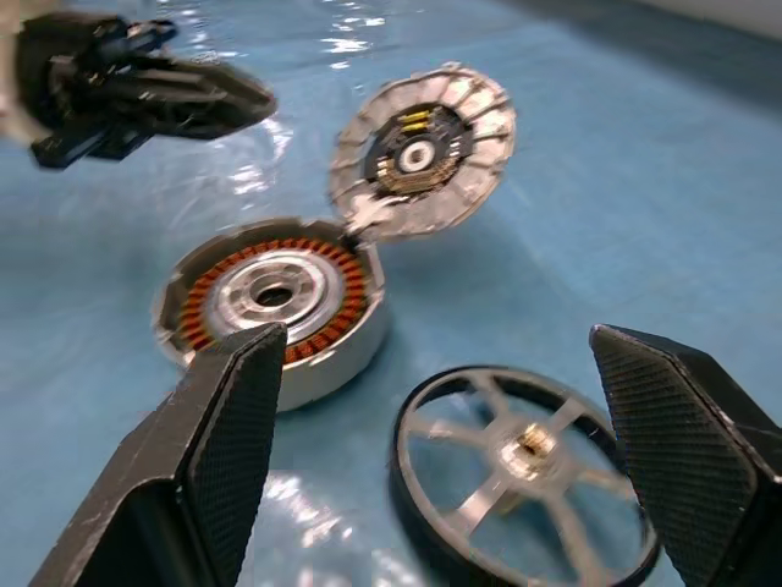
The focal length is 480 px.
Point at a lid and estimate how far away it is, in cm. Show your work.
Location: (424, 149)
Edge pixels: (329, 185), (513, 123)
Size in pixels = √((513 − 329)² + (185 − 123)²) = 194 px
Actual size ≈ 9.2 cm
Distance = focal length × actual size ÷ size in pixels = 480 × 9.2 ÷ 194 = 22.8 cm
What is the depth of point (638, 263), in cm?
25.0
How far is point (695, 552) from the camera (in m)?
0.070
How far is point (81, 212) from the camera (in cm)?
31.8
